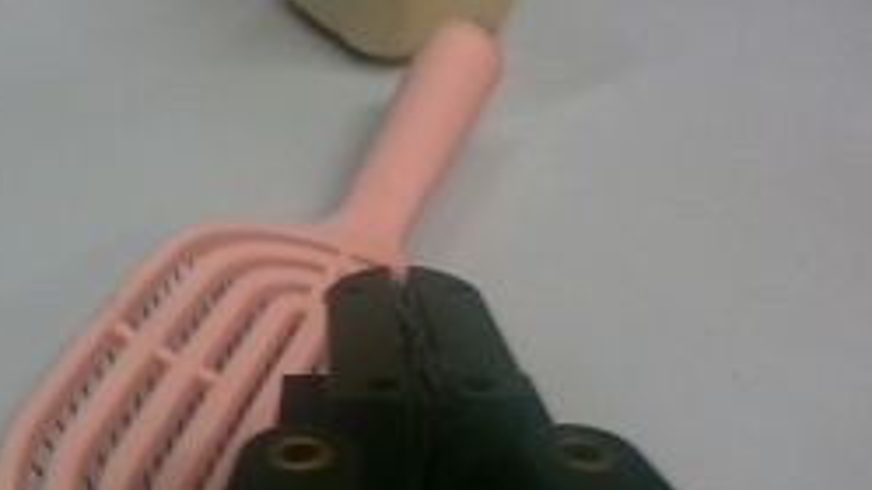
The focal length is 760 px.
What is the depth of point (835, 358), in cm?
21.9
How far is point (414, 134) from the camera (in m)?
0.228
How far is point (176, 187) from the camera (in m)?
0.245
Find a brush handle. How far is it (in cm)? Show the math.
Position in the image: (453, 75)
Opposite edges: (386, 116), (454, 152)
Size in the image = √((454 - 386)² + (152 - 116)²) = 77 px
Real size ≈ 2.4 cm
Distance = focal length · real size / size in the image = 760 · 2.4 / 77 = 23.7 cm
